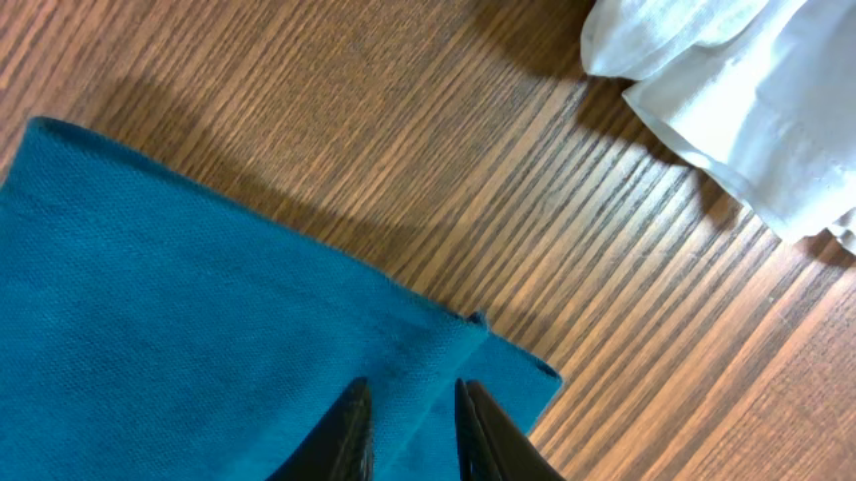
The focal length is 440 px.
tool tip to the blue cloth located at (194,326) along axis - 4 centimeters.
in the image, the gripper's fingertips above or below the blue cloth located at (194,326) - Below.
